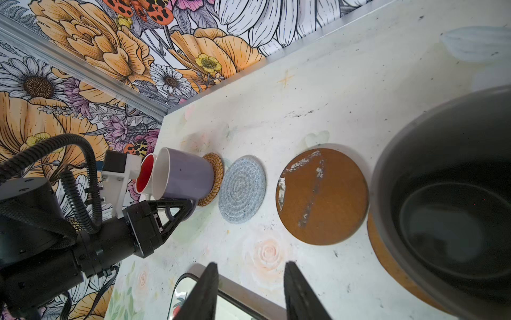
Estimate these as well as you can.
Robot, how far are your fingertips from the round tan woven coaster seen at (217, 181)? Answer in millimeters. approximately 262 millimeters
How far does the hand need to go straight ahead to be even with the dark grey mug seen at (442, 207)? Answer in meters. approximately 0.053 meters
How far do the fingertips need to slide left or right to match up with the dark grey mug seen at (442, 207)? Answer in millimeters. right: 158 millimeters
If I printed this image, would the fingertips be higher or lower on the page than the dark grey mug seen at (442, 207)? lower
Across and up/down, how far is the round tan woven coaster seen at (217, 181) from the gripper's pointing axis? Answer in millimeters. left: 60 millimeters, down: 89 millimeters
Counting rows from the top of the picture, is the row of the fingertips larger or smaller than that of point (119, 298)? smaller
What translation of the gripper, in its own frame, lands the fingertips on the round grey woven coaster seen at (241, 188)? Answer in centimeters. left: 1.1 centimeters, down: 7.7 centimeters, forward: 19.6 centimeters
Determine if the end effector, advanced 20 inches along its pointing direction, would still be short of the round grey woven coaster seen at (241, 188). nope
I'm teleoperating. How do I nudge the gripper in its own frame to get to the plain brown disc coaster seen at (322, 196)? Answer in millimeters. right: 87 millimeters, down: 34 millimeters, forward: 111 millimeters
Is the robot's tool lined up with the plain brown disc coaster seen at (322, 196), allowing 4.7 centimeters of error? nope
